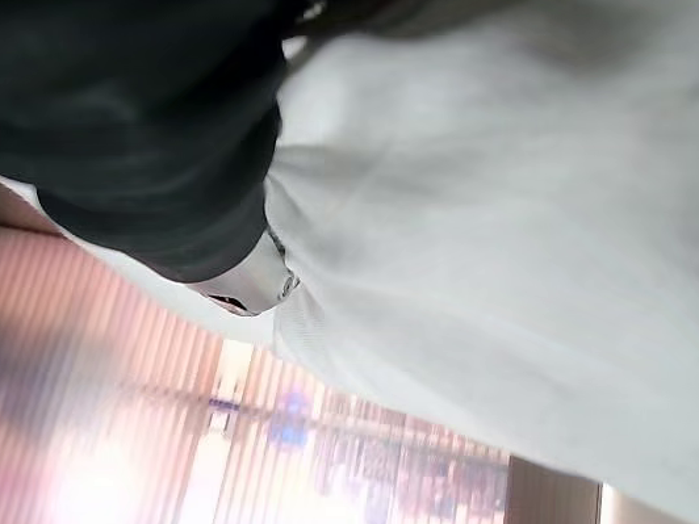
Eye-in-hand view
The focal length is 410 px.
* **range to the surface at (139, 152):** 12.4 cm
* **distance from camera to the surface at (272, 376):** 141.8 cm
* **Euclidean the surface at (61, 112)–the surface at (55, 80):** 1.1 cm
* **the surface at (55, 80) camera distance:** 10.7 cm
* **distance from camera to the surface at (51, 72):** 10.5 cm
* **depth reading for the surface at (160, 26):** 11.1 cm
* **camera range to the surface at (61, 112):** 11.5 cm
